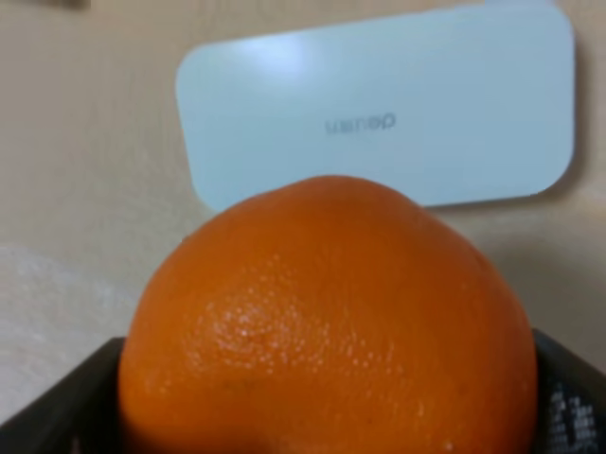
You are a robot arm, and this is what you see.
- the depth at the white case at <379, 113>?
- 18.8cm
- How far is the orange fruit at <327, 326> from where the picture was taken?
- 7.9cm
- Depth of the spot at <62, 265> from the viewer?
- 25.9cm
